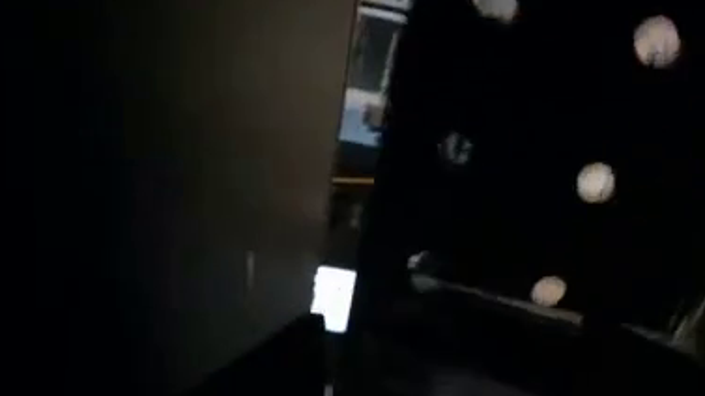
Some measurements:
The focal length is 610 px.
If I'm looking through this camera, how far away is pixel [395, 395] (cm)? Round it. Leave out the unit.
18
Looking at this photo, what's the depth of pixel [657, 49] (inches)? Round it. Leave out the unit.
4
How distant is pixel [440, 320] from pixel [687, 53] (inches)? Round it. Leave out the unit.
3
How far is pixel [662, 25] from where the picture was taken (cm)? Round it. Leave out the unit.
11
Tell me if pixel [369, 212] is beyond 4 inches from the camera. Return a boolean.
true
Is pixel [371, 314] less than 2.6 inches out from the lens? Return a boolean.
false
